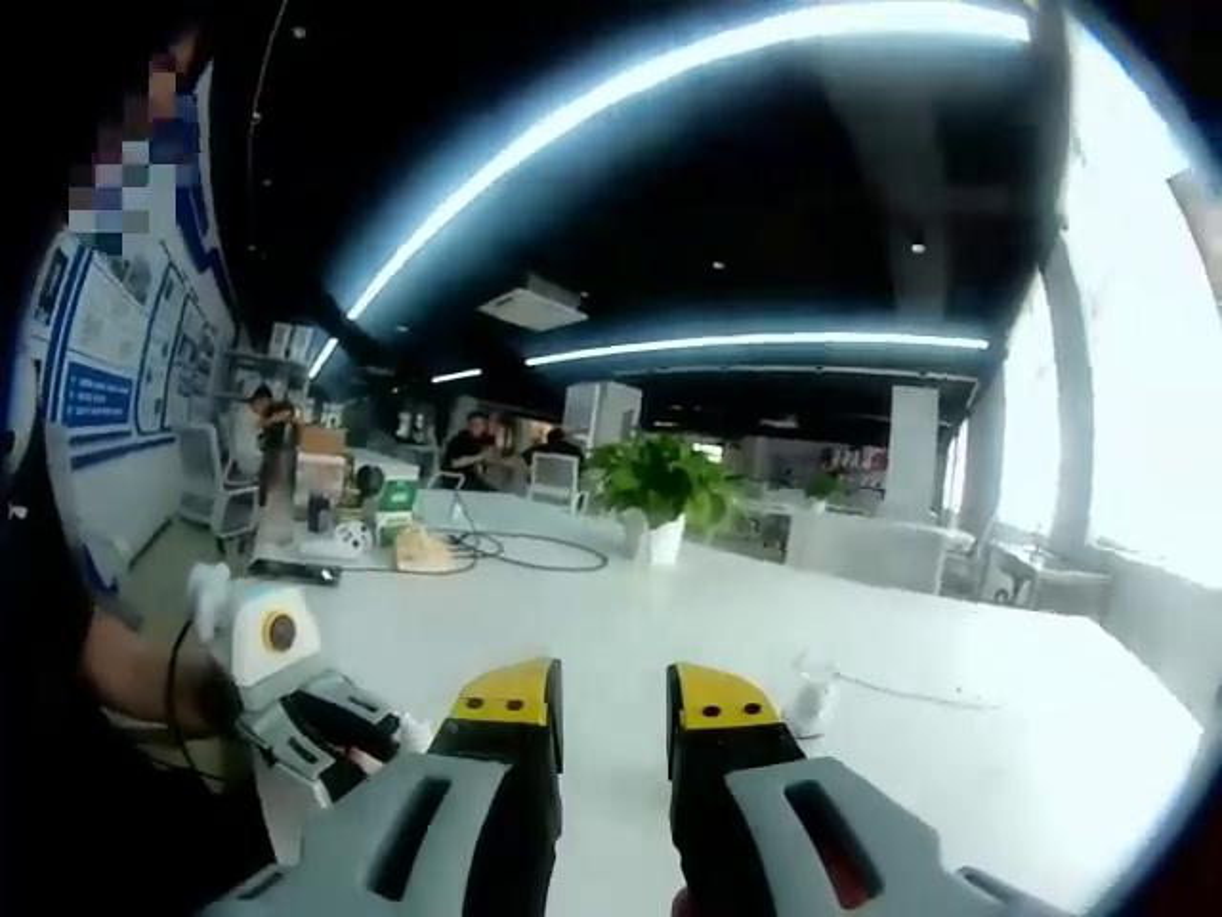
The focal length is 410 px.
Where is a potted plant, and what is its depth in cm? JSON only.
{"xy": [659, 488], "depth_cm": 90.7}
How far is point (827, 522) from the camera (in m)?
1.162
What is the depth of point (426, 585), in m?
0.578
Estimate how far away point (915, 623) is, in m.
0.624
